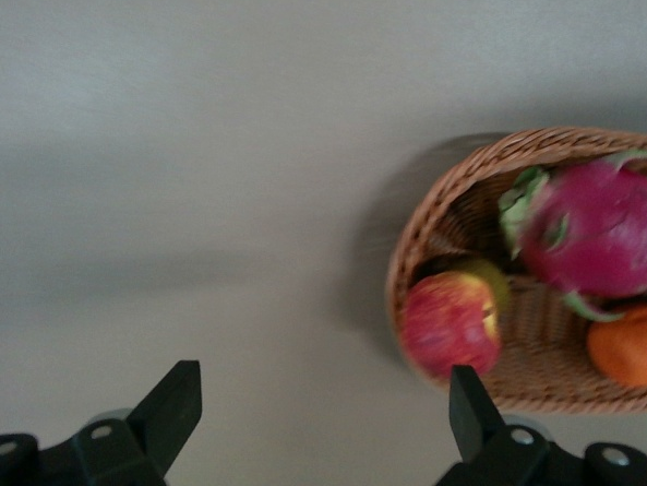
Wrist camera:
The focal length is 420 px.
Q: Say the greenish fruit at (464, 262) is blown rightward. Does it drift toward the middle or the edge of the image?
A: The edge.
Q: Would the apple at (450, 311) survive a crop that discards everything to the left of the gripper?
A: Yes.
